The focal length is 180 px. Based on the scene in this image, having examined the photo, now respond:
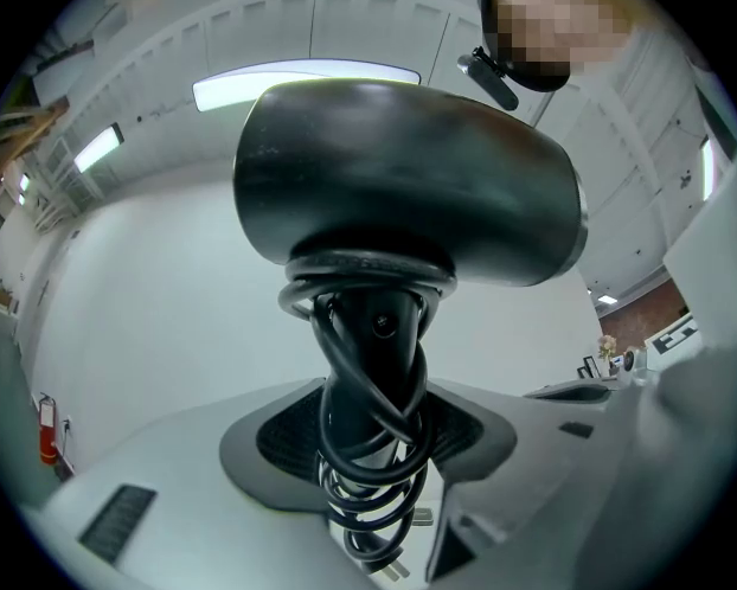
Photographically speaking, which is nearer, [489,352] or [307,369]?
[307,369]

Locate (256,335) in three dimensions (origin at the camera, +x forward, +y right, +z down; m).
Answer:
(0.527, -0.367, 0.135)

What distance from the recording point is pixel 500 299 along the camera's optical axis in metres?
0.747

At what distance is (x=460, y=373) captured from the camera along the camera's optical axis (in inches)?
22.40

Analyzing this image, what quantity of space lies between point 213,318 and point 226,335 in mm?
93

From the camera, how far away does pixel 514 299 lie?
0.763 meters

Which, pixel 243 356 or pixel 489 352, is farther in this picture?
pixel 489 352

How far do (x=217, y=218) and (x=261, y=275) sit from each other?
488mm

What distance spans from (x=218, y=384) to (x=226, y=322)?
0.208 meters

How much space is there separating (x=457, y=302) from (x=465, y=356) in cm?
22.0

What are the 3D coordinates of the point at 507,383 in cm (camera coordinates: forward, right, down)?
(57.1, 56.0, 36.1)

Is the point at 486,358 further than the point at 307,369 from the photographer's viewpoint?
Yes

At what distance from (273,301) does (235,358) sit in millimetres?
229

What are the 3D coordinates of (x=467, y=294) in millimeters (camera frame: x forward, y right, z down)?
(725, 434, -1)

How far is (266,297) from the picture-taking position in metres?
0.587

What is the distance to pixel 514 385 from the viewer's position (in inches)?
22.39

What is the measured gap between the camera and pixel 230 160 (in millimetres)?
972

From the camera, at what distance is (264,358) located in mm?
503

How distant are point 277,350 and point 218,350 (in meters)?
0.215

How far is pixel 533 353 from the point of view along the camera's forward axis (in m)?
0.643

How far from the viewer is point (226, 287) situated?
57.8 centimetres
